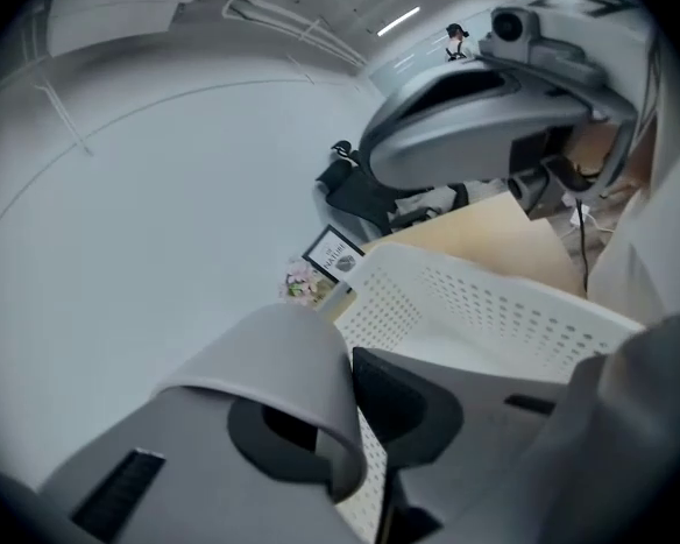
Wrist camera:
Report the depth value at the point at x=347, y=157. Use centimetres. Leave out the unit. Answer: 132.2
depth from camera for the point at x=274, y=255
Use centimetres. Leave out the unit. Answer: 83.2
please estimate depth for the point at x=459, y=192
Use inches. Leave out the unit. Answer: 34.1
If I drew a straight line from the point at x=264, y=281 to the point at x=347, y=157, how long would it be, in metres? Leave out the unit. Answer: 1.224
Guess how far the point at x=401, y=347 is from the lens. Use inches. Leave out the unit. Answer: 12.7
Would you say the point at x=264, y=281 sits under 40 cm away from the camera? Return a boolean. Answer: false
